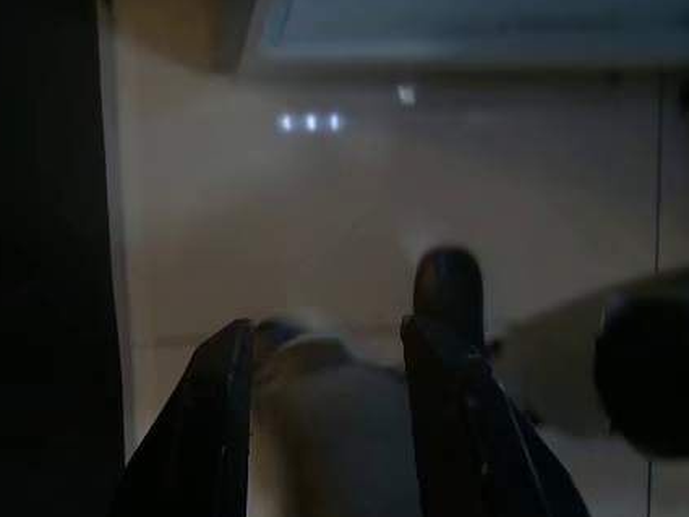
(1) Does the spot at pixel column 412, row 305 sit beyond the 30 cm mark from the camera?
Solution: Yep
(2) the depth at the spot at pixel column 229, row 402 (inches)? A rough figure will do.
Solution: Roughly 3 in
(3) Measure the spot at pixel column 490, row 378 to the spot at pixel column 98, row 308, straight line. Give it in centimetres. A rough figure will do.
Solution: Roughly 54 cm
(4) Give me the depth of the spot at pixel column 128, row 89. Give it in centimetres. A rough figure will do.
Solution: Roughly 56 cm
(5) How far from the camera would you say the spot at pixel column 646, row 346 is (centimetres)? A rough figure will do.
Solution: Roughly 31 cm
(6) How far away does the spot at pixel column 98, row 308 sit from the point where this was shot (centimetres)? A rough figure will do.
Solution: Roughly 57 cm
